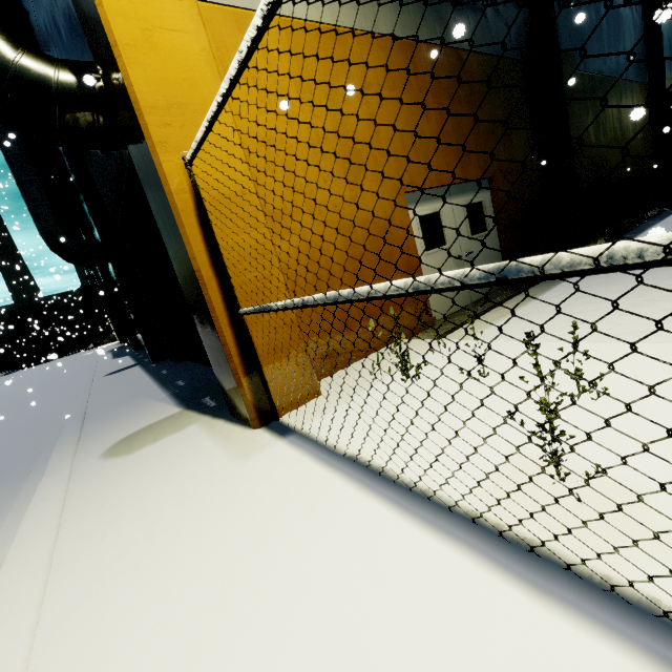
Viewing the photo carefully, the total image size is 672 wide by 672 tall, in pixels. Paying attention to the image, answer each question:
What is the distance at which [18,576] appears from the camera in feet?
8.24

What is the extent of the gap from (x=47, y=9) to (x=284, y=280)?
30.2ft

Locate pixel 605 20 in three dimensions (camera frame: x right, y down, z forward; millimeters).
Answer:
(8961, -10498, 11180)

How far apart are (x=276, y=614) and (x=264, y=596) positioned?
15 cm

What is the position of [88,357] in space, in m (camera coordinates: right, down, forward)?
(-23.09, 2.01, 31.38)

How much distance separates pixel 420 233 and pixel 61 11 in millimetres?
8021

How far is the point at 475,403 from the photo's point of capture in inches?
122

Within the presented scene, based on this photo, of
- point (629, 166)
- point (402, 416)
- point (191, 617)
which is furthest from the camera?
point (629, 166)

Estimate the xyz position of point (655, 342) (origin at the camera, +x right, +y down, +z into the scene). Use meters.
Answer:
(3.38, 0.07, 3.55)

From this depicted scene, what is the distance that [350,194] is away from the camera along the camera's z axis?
5.28m

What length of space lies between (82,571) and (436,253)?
21.7 ft

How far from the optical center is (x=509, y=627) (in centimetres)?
135

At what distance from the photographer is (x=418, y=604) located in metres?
1.55

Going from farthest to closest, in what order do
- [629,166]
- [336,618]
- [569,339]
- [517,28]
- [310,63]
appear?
[629,166] > [517,28] > [310,63] > [569,339] > [336,618]

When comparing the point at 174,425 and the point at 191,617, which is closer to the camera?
the point at 191,617

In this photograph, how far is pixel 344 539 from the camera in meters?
2.03

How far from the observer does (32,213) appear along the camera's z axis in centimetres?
1148

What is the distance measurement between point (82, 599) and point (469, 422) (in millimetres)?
3012

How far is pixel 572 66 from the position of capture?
8.65 m

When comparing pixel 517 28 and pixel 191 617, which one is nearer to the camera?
pixel 191 617

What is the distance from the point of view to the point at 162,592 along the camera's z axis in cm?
204

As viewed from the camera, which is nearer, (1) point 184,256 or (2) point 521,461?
(2) point 521,461

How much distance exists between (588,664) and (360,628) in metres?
0.86
